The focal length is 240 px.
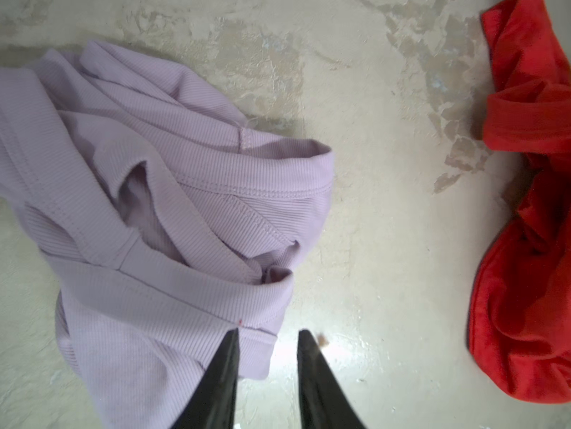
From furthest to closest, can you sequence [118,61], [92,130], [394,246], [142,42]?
1. [394,246]
2. [142,42]
3. [118,61]
4. [92,130]

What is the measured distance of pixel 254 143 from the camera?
0.16 m

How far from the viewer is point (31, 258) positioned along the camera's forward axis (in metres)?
0.15

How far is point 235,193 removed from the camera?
14.2 centimetres

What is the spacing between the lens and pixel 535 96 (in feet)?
0.71

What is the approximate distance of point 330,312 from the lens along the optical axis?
0.21 metres

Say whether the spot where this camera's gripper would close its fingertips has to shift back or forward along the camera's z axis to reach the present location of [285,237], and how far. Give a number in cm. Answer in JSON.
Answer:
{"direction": "forward", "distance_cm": 5.9}

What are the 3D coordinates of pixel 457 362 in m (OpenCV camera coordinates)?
(0.167, 0.135, 0.252)

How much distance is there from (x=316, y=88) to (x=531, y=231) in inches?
9.81

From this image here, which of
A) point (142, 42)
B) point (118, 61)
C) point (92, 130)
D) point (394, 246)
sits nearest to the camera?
point (92, 130)

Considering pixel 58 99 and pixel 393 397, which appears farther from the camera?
pixel 393 397

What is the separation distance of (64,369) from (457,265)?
0.34 m

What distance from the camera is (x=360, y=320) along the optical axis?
222 millimetres

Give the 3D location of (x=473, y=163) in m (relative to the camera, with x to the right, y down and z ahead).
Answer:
(0.189, -0.049, 0.256)

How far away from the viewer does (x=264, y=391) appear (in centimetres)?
19.8

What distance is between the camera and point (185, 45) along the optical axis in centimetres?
17.7

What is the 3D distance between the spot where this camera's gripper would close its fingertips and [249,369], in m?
0.06

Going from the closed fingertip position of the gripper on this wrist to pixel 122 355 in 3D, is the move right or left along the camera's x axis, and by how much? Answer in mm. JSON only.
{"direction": "left", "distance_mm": 82}

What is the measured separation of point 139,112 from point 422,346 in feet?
0.97

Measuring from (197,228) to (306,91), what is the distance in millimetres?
145

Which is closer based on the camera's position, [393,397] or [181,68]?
[181,68]

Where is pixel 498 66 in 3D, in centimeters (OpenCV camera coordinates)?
(21.2, -13.9, 25.3)

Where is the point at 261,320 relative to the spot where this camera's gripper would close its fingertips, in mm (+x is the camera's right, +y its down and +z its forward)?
(-6, 6, 37)

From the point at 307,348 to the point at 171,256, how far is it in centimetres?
8.8

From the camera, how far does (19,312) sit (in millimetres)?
150

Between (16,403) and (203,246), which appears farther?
(16,403)

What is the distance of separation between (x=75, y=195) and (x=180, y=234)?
0.169 feet
